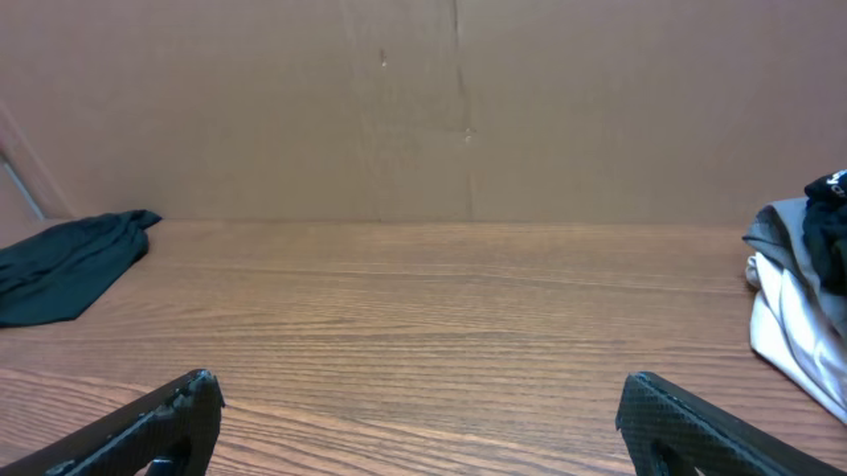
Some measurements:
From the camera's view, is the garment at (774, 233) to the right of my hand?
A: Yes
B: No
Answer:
A
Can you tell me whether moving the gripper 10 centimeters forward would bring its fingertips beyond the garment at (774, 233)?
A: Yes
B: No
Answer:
B
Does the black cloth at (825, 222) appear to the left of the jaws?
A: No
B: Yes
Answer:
A
